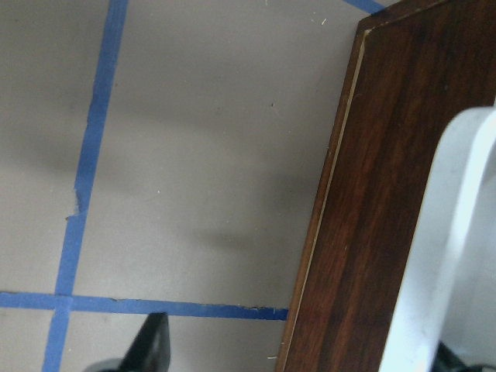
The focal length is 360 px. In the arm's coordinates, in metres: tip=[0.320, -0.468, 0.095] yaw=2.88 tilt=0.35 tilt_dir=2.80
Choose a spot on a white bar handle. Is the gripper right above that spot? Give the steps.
White bar handle: pixel (442, 256)
Spot straight below the gripper: (219, 254)
Error right in the image ~ 0.046 m
Error up in the image ~ 0.036 m
Image right, in the arm's axes = (cos(yaw), sin(yaw)) = (cos(2.88), sin(2.88)) = (-0.966, 0.259)
Image up, in the arm's axes = (-sin(yaw), cos(yaw)) = (-0.259, -0.966)
Move = error right * image right + error up * image up = 0.046 * (-0.966, 0.259) + 0.036 * (-0.259, -0.966) = (-0.054, -0.023) m
Target = tip + move = (0.320, -0.468) + (-0.054, -0.023) = (0.266, -0.491) m
Length of the move = sqrt((-0.054)**2 + (-0.023)**2) = 0.059 m
Lined up (within 0.02 m)? 0.059 >= 0.02, so no
